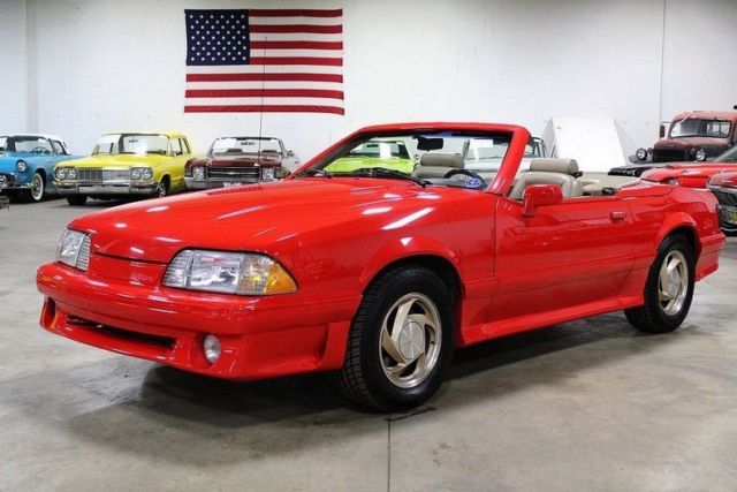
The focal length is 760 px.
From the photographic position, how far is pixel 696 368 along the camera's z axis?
391cm

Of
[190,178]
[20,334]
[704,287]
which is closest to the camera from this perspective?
[20,334]

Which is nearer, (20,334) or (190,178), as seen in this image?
(20,334)

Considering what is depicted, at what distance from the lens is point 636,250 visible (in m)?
4.21

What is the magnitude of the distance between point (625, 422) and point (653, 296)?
5.12 ft

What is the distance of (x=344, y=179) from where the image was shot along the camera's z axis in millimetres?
3930

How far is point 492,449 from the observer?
280 centimetres

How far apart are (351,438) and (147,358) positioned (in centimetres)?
82

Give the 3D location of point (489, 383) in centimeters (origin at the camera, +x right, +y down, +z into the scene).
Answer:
(57, 65, 361)

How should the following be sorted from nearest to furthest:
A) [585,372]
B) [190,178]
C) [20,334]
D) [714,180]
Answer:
[585,372]
[20,334]
[714,180]
[190,178]

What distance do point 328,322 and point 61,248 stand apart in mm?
1314

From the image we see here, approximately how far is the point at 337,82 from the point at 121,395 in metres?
14.2

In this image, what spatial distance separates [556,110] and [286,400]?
48.4 ft

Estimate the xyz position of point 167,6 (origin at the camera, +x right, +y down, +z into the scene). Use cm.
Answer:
(-447, -533, 1700)

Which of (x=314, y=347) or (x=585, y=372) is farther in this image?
(x=585, y=372)

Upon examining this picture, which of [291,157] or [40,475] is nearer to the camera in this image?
[40,475]

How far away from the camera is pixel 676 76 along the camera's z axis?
16.8 m

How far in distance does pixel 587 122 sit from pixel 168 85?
9230 mm

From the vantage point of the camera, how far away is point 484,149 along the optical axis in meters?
4.27

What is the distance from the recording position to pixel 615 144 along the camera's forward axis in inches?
627

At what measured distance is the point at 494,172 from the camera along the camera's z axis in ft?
12.2

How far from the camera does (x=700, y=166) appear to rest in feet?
31.8

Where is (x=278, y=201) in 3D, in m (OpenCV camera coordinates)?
(-0.39, -0.19, 3.26)
